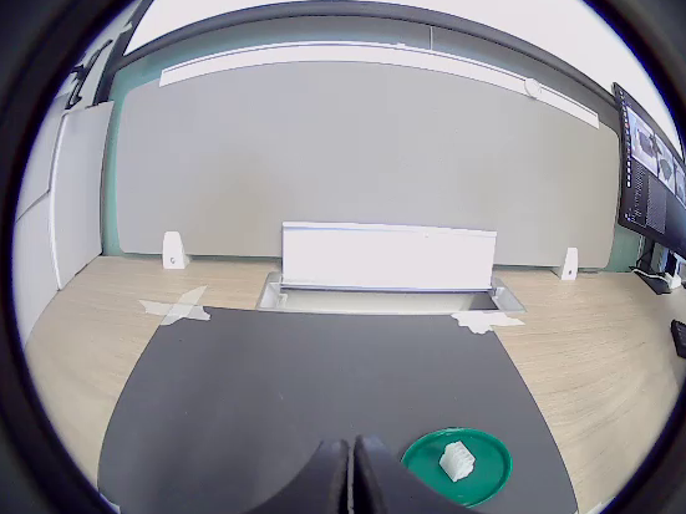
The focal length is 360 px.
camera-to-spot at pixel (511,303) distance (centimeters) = 44.8
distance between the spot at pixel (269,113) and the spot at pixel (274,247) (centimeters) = 19.7
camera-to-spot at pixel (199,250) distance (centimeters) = 51.1
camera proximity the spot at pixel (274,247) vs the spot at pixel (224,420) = spot at pixel (224,420)
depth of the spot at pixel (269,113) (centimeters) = 42.9
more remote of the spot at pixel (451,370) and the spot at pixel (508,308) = spot at pixel (508,308)
